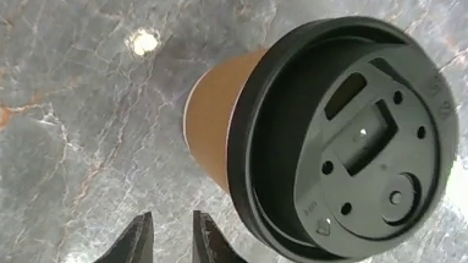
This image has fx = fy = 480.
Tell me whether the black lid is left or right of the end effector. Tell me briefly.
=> Right!
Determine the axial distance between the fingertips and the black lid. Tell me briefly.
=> 2.0 centimeters from the fingertips.
